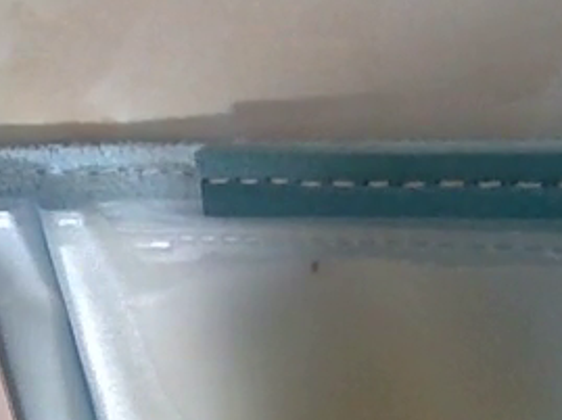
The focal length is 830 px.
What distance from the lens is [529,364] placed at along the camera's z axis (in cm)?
6.9

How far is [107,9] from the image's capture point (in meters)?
0.077

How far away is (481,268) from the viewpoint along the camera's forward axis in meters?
0.068

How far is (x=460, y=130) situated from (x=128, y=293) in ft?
0.120

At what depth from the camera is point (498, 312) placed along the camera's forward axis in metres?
0.069

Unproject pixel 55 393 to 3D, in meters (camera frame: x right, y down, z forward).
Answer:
(-0.025, 0.020, 0.089)

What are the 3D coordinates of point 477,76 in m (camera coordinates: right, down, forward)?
(0.016, -0.011, 0.066)

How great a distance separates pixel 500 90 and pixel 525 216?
0.010m

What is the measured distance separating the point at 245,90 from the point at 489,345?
0.102 feet

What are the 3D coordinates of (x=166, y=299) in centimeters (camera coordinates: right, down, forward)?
(-1.1, 0.9, 8.1)

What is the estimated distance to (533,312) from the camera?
0.222 ft

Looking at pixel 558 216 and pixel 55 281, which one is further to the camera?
pixel 55 281

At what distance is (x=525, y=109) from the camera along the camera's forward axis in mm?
66

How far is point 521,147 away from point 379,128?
0.012 metres

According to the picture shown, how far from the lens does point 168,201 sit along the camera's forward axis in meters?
0.079

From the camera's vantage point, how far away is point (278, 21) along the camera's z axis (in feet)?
0.234

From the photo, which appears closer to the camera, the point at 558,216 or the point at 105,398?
the point at 558,216

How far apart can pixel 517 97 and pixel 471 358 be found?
0.074 ft

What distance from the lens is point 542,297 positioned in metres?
0.067
